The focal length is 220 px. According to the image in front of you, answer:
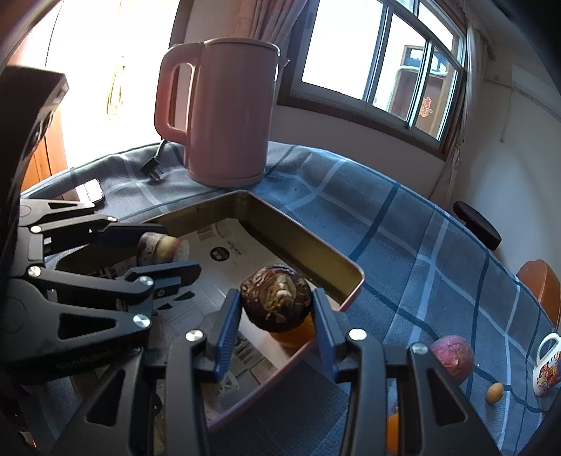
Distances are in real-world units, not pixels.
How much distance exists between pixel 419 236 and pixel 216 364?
311mm

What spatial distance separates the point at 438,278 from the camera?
21.9cm

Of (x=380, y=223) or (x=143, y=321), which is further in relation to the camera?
(x=380, y=223)

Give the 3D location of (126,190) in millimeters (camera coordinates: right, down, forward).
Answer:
(-217, -72, 256)

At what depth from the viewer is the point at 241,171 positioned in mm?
310

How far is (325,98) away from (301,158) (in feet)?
3.107

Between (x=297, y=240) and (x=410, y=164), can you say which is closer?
(x=297, y=240)

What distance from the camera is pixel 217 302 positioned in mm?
162

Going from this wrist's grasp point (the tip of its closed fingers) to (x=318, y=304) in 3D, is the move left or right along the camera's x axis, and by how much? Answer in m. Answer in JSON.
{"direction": "right", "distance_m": 0.021}

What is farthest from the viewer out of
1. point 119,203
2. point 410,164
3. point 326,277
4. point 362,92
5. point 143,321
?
point 410,164

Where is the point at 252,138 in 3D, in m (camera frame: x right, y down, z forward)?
(-0.031, -0.150, 0.289)

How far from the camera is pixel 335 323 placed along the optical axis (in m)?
0.084

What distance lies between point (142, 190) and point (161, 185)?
30 mm

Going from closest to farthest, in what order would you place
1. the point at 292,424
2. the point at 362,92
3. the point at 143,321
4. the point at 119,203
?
1. the point at 143,321
2. the point at 292,424
3. the point at 119,203
4. the point at 362,92

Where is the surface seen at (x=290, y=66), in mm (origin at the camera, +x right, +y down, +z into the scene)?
(80, -834, 784)

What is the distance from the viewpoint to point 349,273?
0.160 metres

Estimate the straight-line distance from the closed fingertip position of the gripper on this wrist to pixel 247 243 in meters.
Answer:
0.102

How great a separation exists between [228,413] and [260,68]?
344 millimetres

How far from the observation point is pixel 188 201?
25.5 centimetres

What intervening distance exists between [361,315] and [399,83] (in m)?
1.747

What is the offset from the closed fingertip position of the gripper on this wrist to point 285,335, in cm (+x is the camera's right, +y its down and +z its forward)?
(0.6, 2.6, 0.0)

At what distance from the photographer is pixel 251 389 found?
0.114m

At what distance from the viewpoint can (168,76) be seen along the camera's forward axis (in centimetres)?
21.5

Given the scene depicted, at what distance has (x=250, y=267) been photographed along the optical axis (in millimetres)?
197

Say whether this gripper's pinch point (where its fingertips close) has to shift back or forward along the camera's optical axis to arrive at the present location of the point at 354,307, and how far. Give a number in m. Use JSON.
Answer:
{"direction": "forward", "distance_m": 0.054}

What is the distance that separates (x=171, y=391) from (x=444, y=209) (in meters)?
2.531

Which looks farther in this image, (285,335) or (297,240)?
(297,240)
